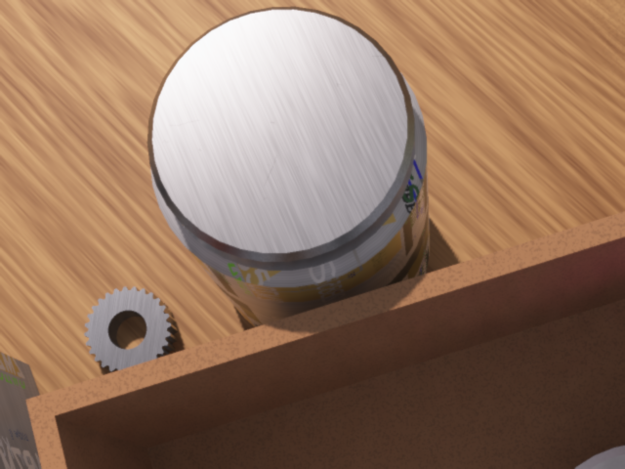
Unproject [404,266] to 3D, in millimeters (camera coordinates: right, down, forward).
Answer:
(30, 10, 400)

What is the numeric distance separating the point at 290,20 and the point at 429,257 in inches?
5.97

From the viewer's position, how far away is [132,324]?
0.481 meters

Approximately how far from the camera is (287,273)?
1.151 ft

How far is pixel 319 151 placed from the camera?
1.120ft

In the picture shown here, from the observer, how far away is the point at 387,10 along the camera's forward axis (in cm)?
50.4

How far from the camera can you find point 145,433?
1.414 feet

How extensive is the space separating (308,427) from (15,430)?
0.108 meters

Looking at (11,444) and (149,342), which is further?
(149,342)

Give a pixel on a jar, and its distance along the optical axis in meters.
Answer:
[291,161], 0.341 meters

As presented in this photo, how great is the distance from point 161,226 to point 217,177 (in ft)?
0.499

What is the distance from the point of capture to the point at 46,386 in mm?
478

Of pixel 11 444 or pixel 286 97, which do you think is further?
pixel 11 444

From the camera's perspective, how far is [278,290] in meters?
0.358

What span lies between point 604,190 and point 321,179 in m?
0.176

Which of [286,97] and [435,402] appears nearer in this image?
[286,97]

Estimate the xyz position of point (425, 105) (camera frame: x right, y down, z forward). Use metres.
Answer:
(0.045, -0.052, 0.492)

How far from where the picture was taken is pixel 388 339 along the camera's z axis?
1.296 ft
